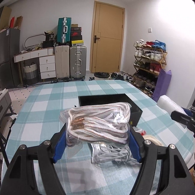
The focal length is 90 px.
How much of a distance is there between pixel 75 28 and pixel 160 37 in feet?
5.70

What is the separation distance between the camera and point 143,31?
59.59 inches

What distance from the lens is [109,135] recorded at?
8.9cm

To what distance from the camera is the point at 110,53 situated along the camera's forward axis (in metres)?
2.38

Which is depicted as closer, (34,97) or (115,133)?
(115,133)

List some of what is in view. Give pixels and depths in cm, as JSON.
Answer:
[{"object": "yellow door", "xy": [107, 39], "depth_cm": 213.8}, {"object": "worktop", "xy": [46, 105], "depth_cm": 36.2}, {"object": "shoe rack", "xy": [149, 63], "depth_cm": 147.8}]

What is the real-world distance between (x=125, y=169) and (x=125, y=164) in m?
0.01

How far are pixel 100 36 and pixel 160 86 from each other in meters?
1.91

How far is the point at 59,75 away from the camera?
1813 millimetres

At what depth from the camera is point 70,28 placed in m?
1.44

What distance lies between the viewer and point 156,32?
3.962ft

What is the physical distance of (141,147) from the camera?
6.7 centimetres

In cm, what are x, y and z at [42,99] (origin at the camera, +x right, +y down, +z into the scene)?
(-27.5, 0.7, 40.1)

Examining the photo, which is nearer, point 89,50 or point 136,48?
point 136,48

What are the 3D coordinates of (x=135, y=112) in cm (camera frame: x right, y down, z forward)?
(10.9, 4.2, 24.4)

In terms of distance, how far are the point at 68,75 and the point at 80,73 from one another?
26.3 cm

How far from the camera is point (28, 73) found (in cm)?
150.5

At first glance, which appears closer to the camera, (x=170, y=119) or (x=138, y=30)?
(x=170, y=119)
